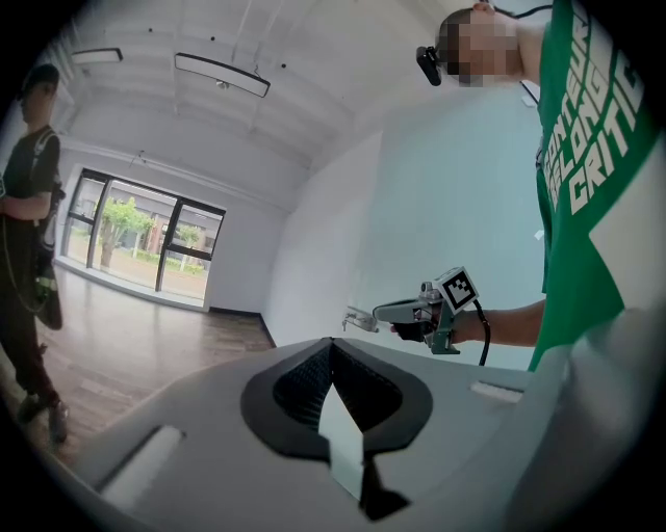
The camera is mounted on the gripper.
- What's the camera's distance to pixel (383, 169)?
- 100.9 cm
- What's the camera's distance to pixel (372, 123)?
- 149.6 cm
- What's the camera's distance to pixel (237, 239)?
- 243.2 cm
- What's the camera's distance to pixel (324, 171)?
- 203.3 cm
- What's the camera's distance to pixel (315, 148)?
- 253.5 cm
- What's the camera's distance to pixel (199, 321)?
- 183.5 cm
